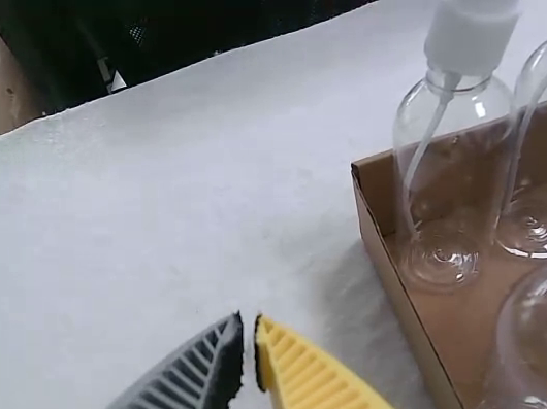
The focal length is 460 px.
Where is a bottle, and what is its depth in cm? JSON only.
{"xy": [451, 162], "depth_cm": 17.6}
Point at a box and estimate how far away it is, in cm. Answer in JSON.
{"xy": [449, 329], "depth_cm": 20.3}
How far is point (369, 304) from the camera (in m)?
0.221
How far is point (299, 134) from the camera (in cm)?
31.9
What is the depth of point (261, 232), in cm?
26.7
